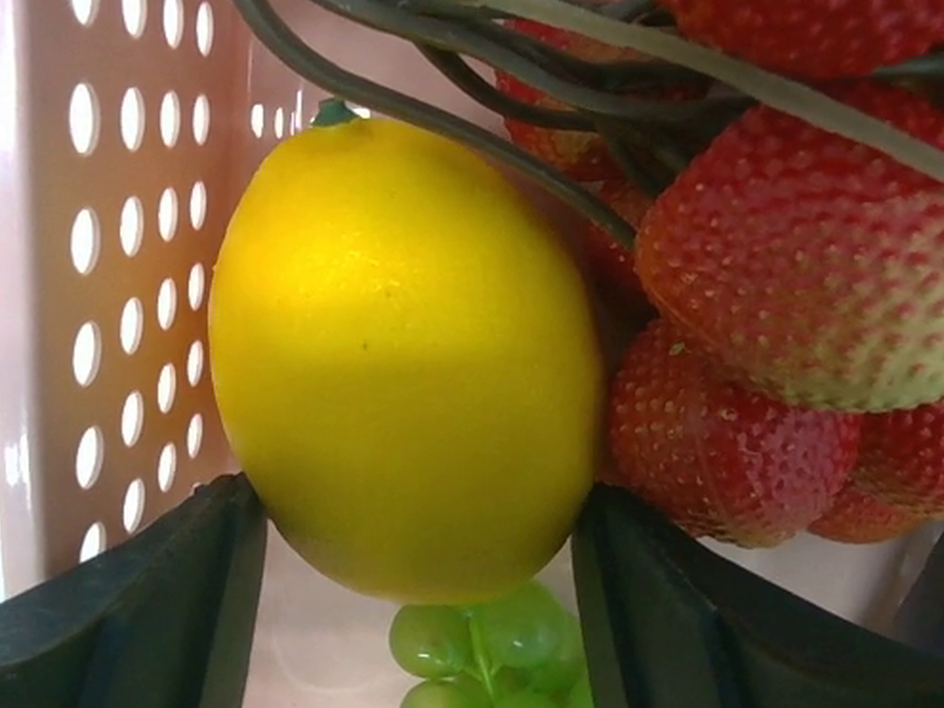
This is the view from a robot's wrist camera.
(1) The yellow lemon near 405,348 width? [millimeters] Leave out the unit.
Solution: 59
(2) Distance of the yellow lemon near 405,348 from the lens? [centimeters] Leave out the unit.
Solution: 11.3
